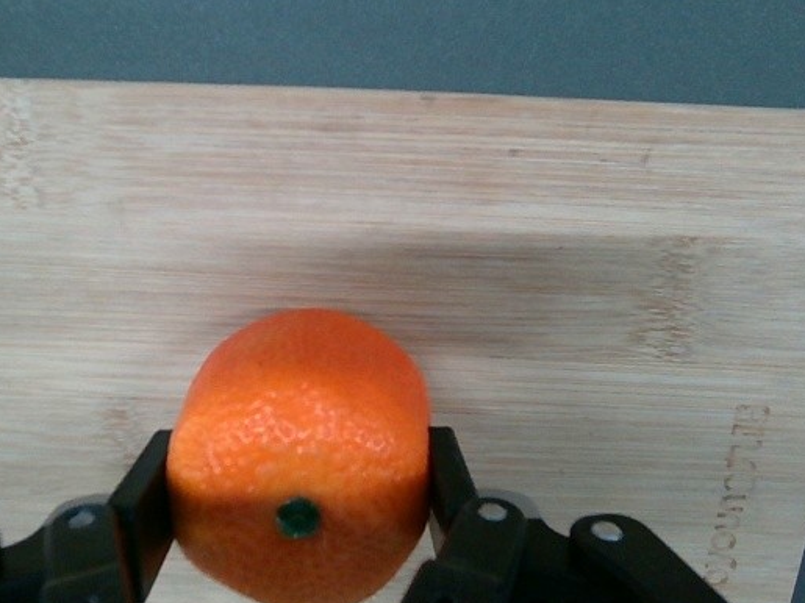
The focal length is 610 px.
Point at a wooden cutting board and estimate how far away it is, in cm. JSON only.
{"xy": [605, 278], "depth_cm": 16.9}
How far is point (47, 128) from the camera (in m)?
0.163
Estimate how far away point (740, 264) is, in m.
0.167
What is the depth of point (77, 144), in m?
0.164
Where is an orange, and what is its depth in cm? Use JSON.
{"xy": [299, 461], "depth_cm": 12.4}
